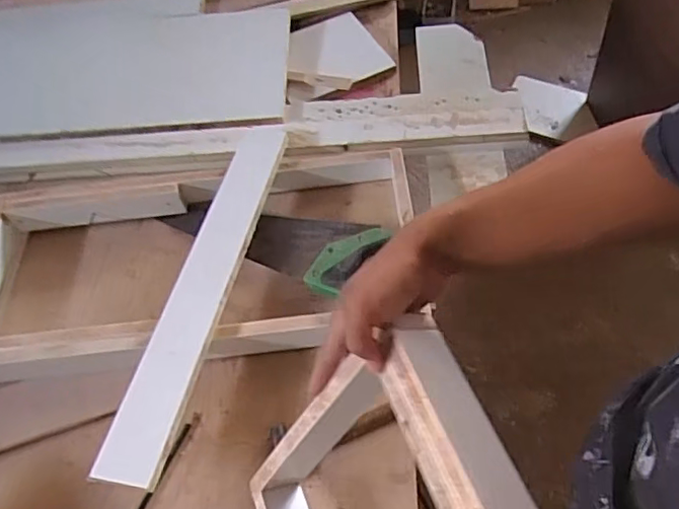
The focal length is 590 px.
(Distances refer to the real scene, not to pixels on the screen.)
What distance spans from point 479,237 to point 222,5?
84.9cm

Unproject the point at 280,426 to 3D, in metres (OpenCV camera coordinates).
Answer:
(-0.066, 0.194, 0.688)

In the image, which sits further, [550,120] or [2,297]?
[550,120]

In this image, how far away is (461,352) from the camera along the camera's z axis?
1426 mm

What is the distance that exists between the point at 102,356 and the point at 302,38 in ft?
2.17

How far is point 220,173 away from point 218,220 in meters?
0.10

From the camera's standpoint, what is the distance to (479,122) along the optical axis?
0.87m

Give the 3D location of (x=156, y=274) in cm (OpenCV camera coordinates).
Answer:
(-25.7, 2.7, 84.9)

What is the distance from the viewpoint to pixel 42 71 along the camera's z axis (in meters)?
1.16

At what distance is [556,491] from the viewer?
1254 millimetres

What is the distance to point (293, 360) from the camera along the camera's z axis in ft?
2.48

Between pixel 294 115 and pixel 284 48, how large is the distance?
220mm

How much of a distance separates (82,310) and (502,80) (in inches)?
60.46

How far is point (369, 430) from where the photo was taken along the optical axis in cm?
67.2

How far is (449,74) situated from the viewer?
0.97m

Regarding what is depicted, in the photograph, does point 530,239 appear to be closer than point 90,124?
Yes

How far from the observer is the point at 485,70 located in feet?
3.26

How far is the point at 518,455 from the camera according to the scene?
4.322 ft

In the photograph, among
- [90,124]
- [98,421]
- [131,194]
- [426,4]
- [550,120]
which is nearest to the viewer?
[98,421]

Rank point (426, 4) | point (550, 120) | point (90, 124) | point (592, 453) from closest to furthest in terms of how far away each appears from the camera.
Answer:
point (592, 453), point (90, 124), point (550, 120), point (426, 4)

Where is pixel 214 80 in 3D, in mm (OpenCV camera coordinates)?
(-248, -346, 1166)

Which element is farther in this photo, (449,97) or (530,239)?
(449,97)

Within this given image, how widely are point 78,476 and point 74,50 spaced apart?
793 millimetres
